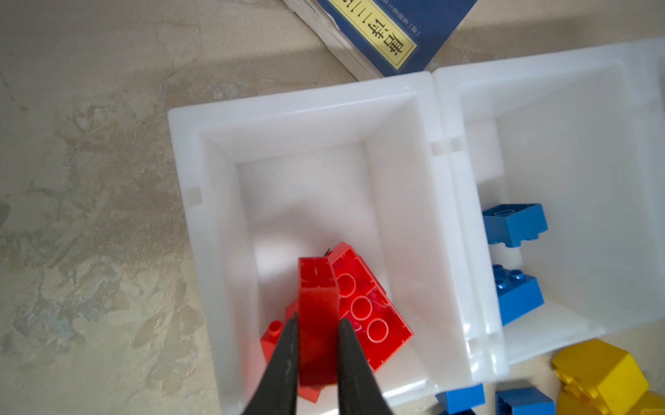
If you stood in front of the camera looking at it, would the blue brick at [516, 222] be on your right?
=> No
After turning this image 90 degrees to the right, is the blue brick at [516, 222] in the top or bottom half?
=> Bottom
